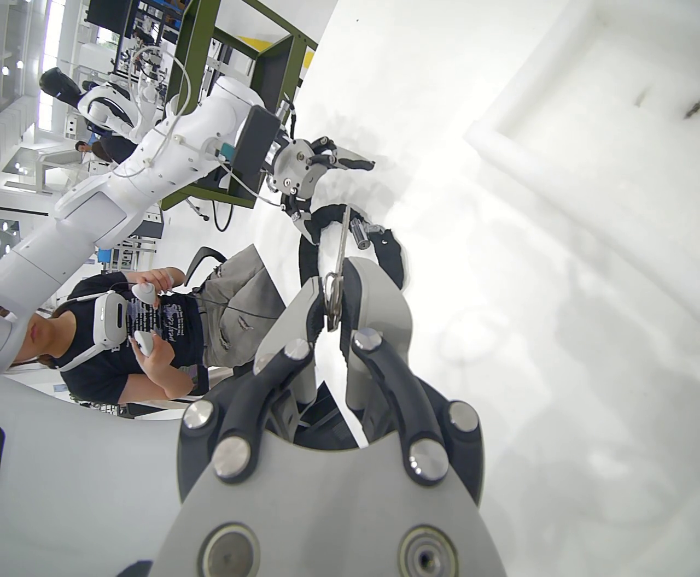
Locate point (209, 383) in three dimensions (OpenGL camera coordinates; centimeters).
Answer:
(-52.5, -43.7, -105.8)

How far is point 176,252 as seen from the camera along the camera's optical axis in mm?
3643

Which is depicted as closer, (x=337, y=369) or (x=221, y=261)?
(x=337, y=369)

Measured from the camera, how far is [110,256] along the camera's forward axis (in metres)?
4.296

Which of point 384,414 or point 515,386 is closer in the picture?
point 384,414

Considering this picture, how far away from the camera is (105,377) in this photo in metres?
0.730

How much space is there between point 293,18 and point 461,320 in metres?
2.498

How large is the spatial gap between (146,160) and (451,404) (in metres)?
0.486

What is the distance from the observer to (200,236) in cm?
292.9

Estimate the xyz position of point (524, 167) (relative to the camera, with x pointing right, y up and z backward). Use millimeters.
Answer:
(155, 91, -207)

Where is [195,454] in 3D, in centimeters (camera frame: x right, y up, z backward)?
(-3.5, -4.4, -6.2)

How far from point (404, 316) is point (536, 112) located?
27.2 cm

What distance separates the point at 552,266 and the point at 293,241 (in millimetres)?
436

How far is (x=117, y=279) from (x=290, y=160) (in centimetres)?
83.1

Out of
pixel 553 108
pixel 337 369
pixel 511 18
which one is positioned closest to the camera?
pixel 553 108

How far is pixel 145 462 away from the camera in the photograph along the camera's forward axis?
0.338 meters

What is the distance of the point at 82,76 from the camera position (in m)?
3.079

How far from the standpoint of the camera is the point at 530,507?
8.62 inches

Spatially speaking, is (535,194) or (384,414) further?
(535,194)

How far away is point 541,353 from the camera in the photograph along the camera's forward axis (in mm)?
228

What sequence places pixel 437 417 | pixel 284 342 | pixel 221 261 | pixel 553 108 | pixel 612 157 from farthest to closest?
1. pixel 221 261
2. pixel 553 108
3. pixel 612 157
4. pixel 284 342
5. pixel 437 417

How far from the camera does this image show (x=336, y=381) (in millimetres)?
426

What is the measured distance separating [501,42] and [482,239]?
21.6 centimetres
